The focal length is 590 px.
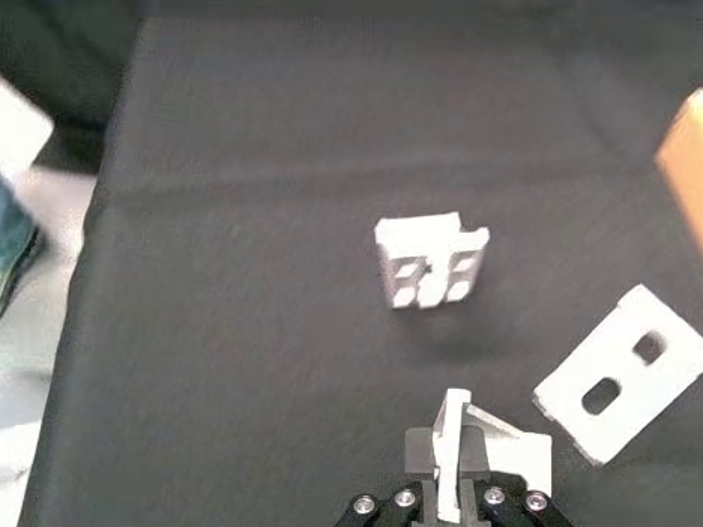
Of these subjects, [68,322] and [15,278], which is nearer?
[68,322]

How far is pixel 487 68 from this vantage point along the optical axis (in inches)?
12.70

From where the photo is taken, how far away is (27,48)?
1077mm

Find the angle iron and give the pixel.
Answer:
(508, 443)

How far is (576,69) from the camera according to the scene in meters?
0.324

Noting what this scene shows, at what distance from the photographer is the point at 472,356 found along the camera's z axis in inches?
9.15

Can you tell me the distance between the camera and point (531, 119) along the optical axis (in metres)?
0.302

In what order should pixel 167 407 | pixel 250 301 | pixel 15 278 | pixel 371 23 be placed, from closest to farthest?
pixel 167 407
pixel 250 301
pixel 371 23
pixel 15 278

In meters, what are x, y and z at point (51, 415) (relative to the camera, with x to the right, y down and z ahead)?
(-0.108, 0.055, 0.225)

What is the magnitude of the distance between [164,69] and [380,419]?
21.7 centimetres

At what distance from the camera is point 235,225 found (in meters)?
0.265

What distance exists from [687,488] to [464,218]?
0.450 feet

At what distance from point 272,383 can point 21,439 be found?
0.536 meters

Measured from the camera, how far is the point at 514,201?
0.273 metres

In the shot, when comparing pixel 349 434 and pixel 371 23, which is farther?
pixel 371 23

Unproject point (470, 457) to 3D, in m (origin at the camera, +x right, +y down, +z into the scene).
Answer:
(0.030, 0.048, 0.147)

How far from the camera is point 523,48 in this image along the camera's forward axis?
33.2 cm

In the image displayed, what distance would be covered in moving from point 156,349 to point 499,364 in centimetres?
13.3
